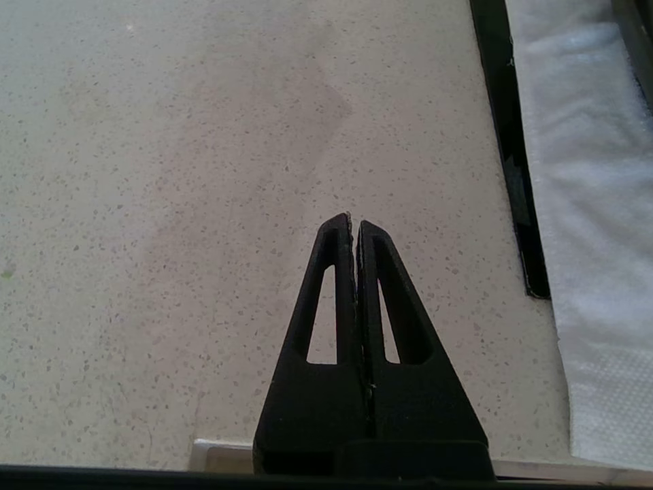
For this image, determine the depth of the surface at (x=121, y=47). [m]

Around 0.398 meters

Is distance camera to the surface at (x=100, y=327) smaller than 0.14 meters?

No

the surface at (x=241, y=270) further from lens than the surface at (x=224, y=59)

No

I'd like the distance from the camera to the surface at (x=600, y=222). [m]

Around 0.312 meters

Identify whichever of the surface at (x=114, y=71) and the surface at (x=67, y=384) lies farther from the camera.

The surface at (x=114, y=71)

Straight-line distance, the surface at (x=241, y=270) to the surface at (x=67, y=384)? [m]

Around 0.125 meters

